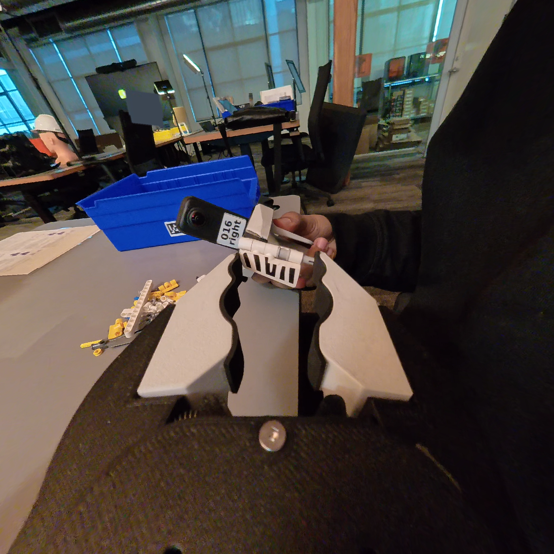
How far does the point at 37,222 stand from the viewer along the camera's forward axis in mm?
3317

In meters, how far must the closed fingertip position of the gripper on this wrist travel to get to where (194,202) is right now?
0.164

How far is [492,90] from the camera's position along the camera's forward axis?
0.533 ft

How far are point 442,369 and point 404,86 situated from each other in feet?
18.723

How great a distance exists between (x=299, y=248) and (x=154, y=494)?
0.206 m

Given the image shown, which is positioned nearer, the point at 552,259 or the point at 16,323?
the point at 552,259

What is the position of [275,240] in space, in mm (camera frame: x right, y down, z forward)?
(-2, -31, 197)

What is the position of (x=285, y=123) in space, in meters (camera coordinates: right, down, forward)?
(0.051, -0.923, 1.394)

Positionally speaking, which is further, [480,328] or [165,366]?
[480,328]

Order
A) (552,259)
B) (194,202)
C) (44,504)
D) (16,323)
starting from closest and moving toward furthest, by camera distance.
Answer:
(44,504)
(552,259)
(194,202)
(16,323)

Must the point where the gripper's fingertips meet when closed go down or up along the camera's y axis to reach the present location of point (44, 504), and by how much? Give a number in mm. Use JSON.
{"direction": "down", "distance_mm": 57}

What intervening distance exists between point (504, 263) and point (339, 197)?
2500 millimetres

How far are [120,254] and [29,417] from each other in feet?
0.996

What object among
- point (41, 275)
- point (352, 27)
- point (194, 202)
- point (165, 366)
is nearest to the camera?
point (165, 366)

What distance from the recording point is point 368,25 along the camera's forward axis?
4.028 meters

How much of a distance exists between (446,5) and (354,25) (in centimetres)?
332.8

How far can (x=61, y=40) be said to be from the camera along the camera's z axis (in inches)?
192.65

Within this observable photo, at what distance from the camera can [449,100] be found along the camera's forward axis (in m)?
2.714

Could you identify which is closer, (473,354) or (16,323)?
(473,354)

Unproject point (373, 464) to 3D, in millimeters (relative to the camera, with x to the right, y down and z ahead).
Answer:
(19, 37, 46)

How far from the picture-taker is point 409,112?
13.713 ft

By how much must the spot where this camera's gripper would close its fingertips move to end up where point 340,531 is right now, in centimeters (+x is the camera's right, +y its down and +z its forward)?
(1.0, 5.6, -11.4)

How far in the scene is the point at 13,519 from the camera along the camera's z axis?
14.9 cm

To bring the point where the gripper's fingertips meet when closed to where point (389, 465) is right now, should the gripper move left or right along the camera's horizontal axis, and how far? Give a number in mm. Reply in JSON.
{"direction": "right", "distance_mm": 22}

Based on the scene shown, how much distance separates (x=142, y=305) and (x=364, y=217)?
0.294 meters

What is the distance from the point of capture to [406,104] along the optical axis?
4.171m

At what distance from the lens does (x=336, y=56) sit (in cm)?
207.8
